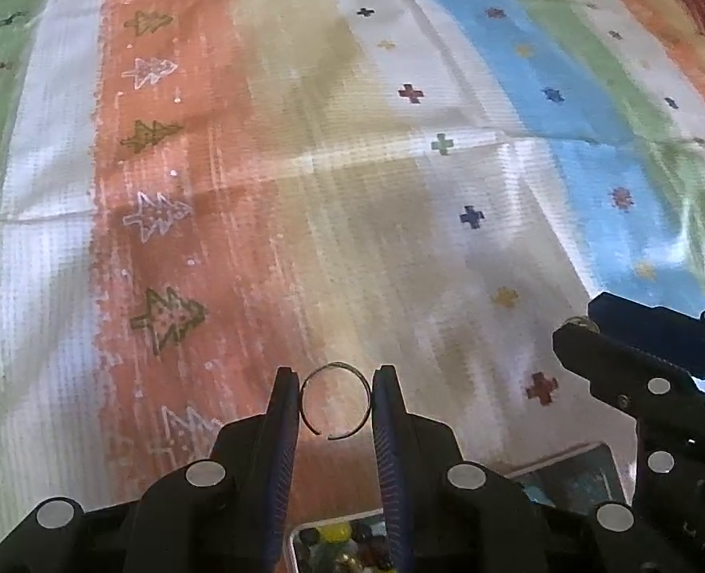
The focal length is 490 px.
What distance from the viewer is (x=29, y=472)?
19.0 centimetres

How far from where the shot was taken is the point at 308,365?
0.818ft

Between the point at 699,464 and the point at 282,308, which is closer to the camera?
the point at 699,464

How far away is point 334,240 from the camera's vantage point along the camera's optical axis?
28.3cm

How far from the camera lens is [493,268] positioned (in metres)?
0.29

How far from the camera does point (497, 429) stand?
24.9 cm

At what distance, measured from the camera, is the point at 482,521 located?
2.67 inches

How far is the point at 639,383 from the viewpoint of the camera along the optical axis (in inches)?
4.86

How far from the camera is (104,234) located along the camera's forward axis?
0.849 feet

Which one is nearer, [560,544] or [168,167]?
[560,544]

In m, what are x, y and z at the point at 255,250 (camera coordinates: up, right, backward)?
(0.020, -0.055, -0.273)

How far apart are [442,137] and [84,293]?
0.819 ft

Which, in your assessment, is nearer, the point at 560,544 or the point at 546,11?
the point at 560,544

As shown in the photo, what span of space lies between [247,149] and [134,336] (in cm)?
13.9

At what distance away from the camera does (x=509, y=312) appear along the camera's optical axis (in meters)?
0.28

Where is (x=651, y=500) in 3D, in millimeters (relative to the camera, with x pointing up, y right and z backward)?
(-49, 68, -89)

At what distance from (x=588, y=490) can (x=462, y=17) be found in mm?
412

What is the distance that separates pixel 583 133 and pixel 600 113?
0.153 ft

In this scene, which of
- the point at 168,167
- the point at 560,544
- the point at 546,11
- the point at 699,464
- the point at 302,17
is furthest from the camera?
the point at 546,11

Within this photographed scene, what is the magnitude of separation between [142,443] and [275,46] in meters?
0.30

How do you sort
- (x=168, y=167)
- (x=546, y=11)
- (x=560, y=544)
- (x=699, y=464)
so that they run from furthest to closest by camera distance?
(x=546, y=11) → (x=168, y=167) → (x=699, y=464) → (x=560, y=544)

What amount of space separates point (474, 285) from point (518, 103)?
178 mm

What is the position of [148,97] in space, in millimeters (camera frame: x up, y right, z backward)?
(133, -144, -309)
